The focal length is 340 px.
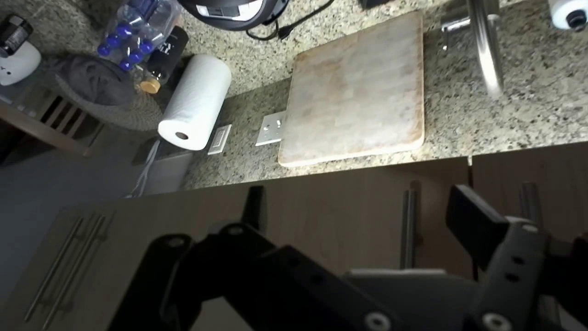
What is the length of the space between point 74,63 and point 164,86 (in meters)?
0.273

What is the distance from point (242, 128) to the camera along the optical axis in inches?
45.46

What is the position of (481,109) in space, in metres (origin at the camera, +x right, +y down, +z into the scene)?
(0.380, -0.117, 0.691)

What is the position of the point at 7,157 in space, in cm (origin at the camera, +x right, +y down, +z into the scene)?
(-257.5, -7.4, 300.9)

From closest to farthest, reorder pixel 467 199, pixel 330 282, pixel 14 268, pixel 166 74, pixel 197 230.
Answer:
pixel 330 282 → pixel 467 199 → pixel 197 230 → pixel 166 74 → pixel 14 268

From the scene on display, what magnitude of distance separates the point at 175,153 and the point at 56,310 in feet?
2.684

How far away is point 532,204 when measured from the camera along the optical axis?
0.873 feet

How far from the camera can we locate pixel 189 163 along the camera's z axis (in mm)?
1256

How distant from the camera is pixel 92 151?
1.677 m

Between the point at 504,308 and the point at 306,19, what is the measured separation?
961mm

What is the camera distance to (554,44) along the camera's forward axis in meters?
0.664

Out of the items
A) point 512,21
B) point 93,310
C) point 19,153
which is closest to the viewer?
point 93,310

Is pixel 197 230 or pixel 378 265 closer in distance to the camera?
pixel 378 265

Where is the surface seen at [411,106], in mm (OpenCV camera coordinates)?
(254, -132, 742)

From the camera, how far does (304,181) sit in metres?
0.442

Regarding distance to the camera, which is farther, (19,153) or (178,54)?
(19,153)

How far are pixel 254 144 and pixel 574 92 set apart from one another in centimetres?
78.1

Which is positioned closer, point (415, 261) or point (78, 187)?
point (415, 261)

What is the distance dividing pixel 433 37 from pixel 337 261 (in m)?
0.725

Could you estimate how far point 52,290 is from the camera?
2.190 ft

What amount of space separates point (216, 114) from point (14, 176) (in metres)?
2.642

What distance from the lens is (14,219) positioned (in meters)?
2.200

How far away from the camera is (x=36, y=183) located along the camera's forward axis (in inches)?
91.59
